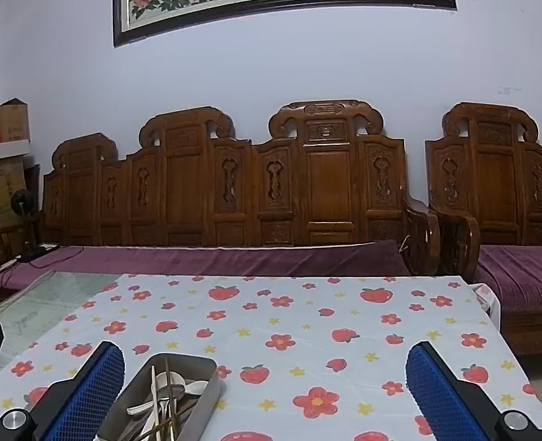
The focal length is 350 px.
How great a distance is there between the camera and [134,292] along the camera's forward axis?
91.2 centimetres

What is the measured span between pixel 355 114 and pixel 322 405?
51.83 inches

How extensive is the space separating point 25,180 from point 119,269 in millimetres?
1265

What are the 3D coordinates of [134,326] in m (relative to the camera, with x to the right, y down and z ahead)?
(-0.314, 0.238, 0.733)

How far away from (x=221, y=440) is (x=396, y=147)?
1.40 meters

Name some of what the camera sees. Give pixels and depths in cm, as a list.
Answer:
- tin [164, 412]: 43.3 cm

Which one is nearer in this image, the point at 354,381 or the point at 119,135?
the point at 354,381

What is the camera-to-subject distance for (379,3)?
1372 mm

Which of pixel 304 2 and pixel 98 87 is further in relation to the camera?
pixel 98 87

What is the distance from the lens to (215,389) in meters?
0.48

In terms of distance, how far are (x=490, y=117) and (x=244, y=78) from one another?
3.890 ft

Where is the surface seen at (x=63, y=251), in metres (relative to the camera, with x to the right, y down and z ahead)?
(-1.185, 0.158, 1.745)

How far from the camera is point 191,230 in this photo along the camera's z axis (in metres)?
1.69

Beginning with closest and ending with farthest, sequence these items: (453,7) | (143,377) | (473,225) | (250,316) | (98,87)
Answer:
1. (143,377)
2. (250,316)
3. (473,225)
4. (453,7)
5. (98,87)

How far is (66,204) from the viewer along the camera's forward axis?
1875 mm

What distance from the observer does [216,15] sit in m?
1.54

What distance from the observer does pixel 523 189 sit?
132.8 centimetres

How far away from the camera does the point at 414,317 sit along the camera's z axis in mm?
685
